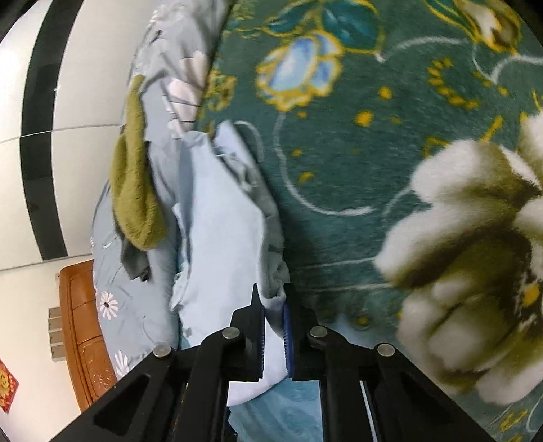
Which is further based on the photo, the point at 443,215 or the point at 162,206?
the point at 162,206

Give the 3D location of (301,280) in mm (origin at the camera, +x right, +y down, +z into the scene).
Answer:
(21, 41, 146)

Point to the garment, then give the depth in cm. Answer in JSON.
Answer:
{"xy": [220, 244], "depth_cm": 20.3}

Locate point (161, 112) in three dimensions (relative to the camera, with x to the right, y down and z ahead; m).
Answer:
(-0.153, -0.155, 0.257)

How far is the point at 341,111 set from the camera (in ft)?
0.352

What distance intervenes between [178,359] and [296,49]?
0.189 metres

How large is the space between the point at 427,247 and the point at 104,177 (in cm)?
168.9

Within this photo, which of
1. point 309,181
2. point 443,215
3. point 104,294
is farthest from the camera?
point 104,294

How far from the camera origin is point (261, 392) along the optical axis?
0.208 m

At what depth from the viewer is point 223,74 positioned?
7.56 inches

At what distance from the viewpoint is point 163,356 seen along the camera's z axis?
5.9 cm

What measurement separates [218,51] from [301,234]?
0.752 ft

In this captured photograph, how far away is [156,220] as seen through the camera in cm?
28.6

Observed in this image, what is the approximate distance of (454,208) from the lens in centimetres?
7.1

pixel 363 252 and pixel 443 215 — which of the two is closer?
pixel 443 215

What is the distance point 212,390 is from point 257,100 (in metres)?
0.181

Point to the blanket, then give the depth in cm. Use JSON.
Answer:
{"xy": [361, 165], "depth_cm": 10.5}

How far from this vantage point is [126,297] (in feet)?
2.291

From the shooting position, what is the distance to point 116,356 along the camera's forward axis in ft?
2.034
